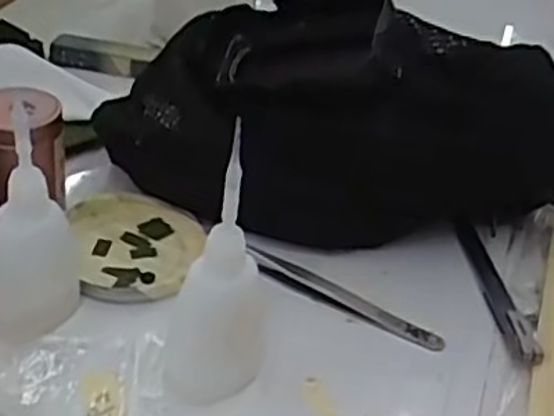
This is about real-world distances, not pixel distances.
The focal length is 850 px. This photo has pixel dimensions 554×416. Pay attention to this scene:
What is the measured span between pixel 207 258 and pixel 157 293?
84 mm

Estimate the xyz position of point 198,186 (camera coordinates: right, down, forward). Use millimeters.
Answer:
(-42, -11, 451)

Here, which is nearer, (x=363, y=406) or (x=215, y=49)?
(x=363, y=406)

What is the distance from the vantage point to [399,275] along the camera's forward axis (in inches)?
17.89

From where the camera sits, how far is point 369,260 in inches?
18.32

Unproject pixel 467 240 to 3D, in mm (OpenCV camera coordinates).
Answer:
(105, 18, 473)

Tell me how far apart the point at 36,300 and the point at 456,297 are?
0.691 feet

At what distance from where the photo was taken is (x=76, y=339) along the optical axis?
38.7cm

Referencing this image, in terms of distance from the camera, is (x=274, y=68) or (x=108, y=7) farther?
(x=108, y=7)

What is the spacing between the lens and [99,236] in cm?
45.1

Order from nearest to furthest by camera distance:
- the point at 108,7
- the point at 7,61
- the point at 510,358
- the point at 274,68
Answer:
1. the point at 510,358
2. the point at 274,68
3. the point at 7,61
4. the point at 108,7

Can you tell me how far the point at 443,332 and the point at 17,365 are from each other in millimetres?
202

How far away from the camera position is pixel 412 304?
1.416 feet

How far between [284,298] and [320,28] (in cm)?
13.6

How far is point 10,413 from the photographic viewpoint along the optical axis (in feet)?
1.121

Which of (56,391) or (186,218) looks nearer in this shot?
(56,391)

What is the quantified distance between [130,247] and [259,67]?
0.384ft

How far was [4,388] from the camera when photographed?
1.157 feet

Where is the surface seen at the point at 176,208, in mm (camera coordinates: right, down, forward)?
(-55, 0, 463)

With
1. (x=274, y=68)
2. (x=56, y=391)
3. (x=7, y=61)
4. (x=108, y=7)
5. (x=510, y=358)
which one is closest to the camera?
(x=56, y=391)

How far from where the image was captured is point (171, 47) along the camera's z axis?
1.524 ft

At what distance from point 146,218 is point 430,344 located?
0.166 meters

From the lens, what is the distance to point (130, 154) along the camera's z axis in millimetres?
463
